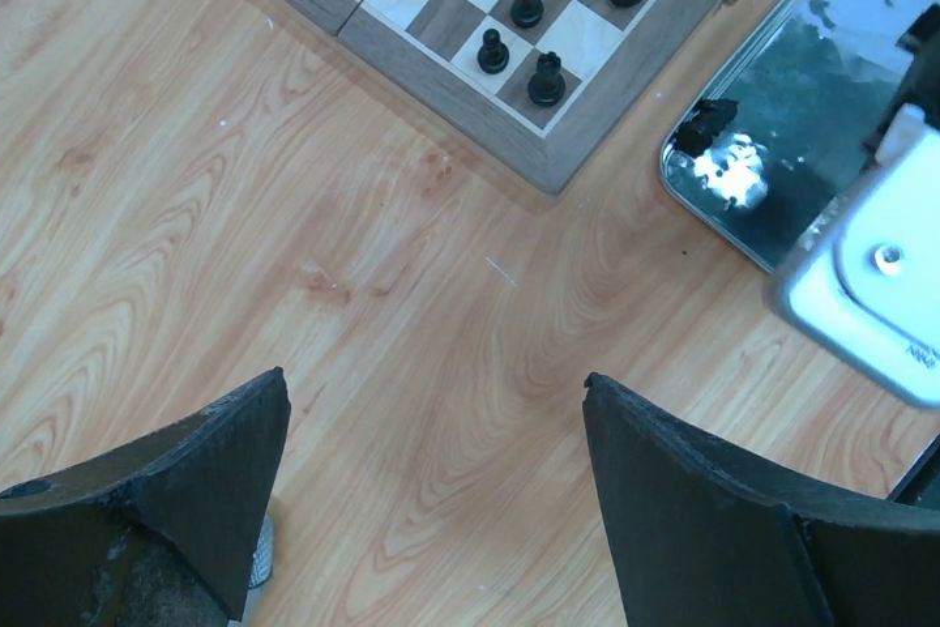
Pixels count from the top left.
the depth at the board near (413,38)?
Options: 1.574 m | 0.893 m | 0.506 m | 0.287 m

0.287 m

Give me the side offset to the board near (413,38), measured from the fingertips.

0.014 m to the left.

